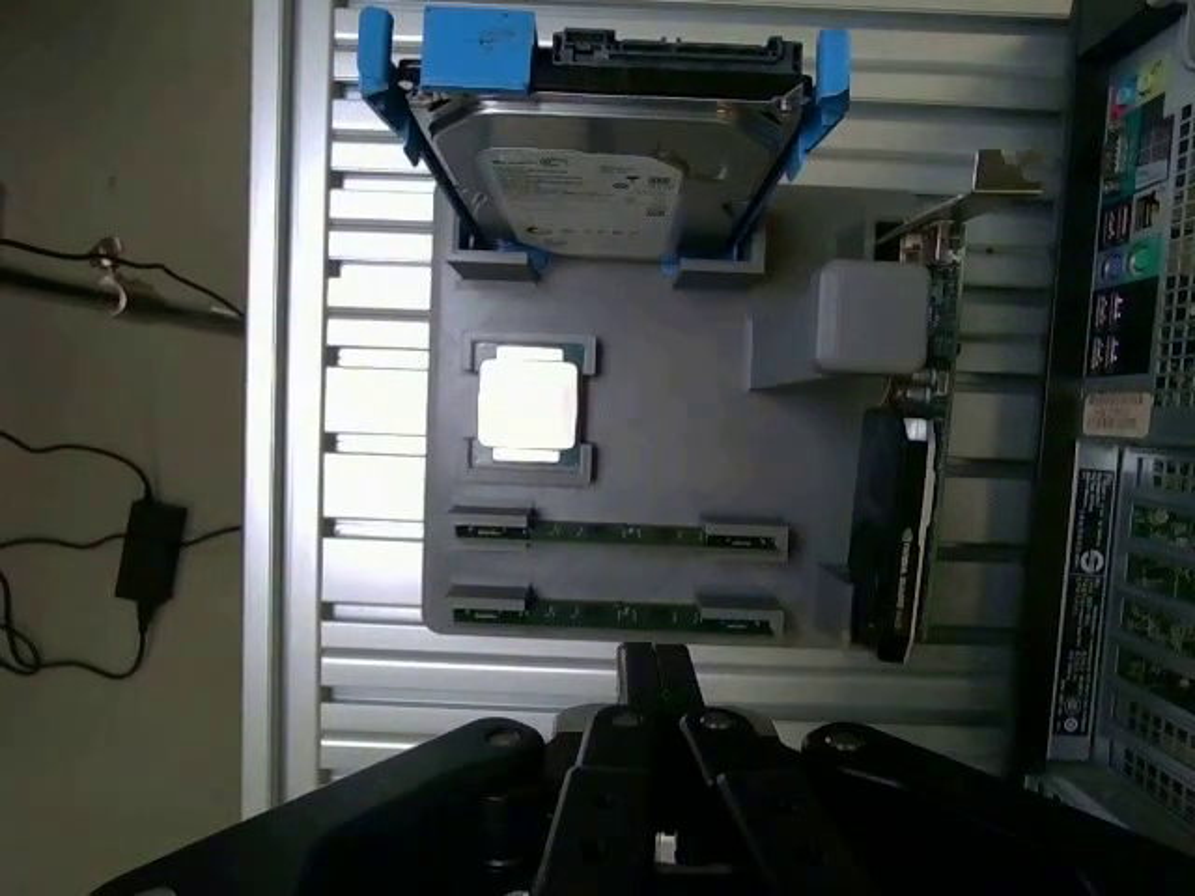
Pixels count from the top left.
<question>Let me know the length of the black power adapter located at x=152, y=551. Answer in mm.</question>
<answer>Looks like 180 millimetres.</answer>
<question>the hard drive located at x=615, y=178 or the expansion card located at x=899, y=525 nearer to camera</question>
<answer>The hard drive is in front.</answer>
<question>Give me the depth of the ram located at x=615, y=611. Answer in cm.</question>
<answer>Estimated at 33.2 centimetres.</answer>
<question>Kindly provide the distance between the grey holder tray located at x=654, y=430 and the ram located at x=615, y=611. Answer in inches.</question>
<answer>roughly 3.3 inches</answer>
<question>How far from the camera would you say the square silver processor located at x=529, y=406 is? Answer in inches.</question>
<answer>It's 12.4 inches away.</answer>
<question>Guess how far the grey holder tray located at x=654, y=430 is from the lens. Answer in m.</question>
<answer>I'd say 0.327 metres.</answer>
